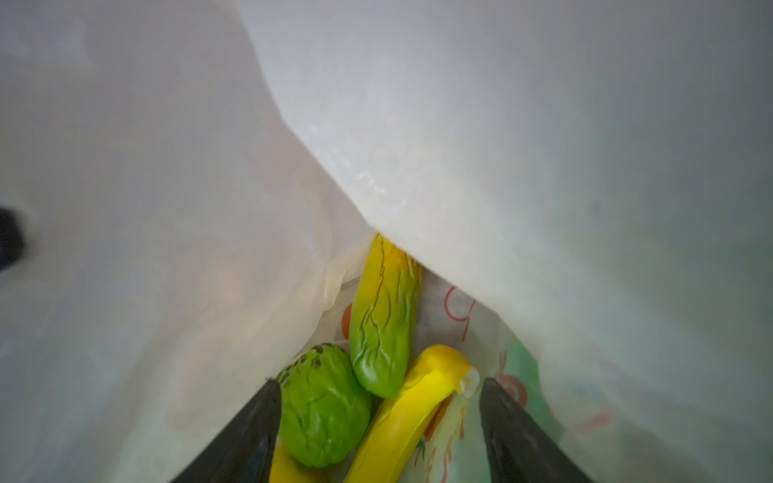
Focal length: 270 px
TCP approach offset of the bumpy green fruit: 4.4 cm.
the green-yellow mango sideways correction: 0.4 cm to the right.
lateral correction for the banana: Right.
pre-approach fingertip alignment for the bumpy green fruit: 3.4 cm to the left, 8.1 cm down.
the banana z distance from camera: 17.3 cm.
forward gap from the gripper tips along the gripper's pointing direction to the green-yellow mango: 7.7 cm.
